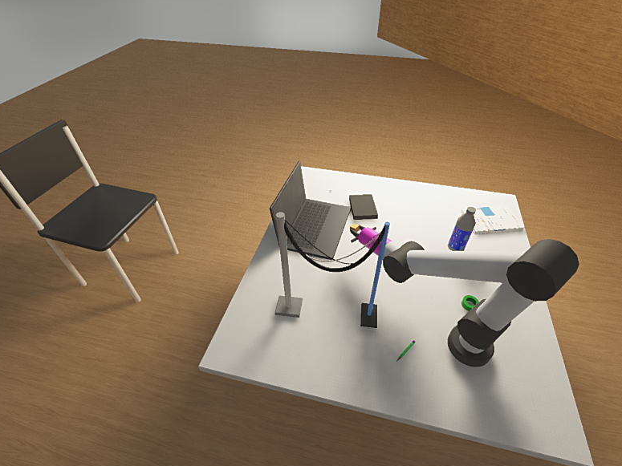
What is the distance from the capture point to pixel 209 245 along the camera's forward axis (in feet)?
7.392

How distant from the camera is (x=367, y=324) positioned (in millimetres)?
1052

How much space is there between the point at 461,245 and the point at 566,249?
22.01 inches

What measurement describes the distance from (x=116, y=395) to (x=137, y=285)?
2.080 ft

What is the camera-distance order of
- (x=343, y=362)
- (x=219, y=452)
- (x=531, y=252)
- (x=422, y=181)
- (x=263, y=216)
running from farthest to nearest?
(x=422, y=181)
(x=263, y=216)
(x=219, y=452)
(x=343, y=362)
(x=531, y=252)

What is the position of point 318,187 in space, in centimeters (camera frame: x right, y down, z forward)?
(3.2, -21.4, 158.1)

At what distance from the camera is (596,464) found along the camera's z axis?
1.363 meters

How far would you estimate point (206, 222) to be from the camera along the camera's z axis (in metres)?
2.410

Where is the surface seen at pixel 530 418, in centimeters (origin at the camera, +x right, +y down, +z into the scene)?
(56.1, 47.4, 87.2)

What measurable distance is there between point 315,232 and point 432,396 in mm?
692

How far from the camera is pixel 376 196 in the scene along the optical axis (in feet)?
5.021

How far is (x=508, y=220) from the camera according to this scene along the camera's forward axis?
138.0 centimetres

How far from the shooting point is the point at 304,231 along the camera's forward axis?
135.2cm

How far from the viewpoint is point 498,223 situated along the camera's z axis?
1367mm

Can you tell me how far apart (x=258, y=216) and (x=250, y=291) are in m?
1.344

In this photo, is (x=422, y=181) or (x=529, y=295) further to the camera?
(x=422, y=181)

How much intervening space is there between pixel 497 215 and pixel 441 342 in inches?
26.36

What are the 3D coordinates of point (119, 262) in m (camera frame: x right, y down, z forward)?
(-1.205, 0.185, 2.150)

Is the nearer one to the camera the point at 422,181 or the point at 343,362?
the point at 343,362

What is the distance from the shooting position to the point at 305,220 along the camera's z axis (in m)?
1.400

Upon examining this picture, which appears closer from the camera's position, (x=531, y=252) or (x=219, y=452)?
(x=531, y=252)

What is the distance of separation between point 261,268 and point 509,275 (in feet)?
2.597

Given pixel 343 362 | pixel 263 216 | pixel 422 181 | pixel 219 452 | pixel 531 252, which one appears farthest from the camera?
pixel 422 181
